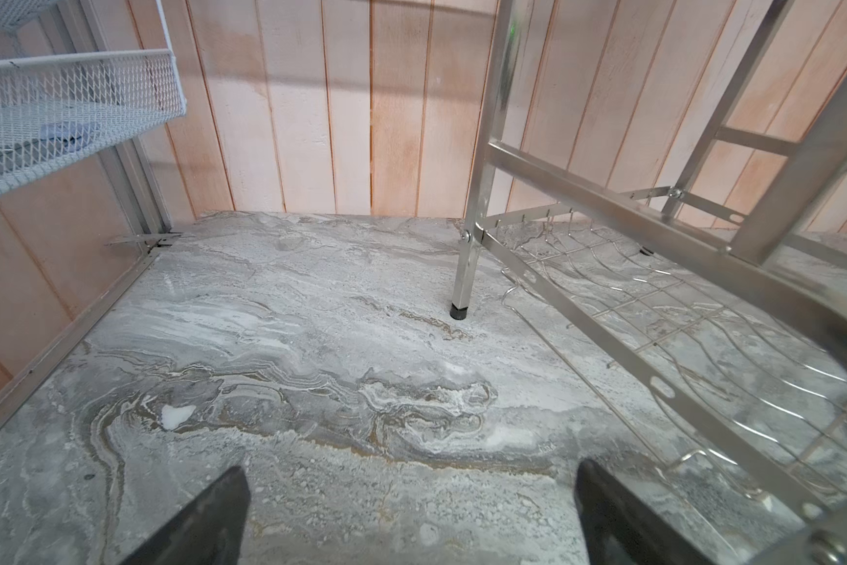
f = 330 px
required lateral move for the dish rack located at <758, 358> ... right
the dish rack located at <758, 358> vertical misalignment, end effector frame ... 0.099 m down
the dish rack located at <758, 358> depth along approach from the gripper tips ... 0.179 m
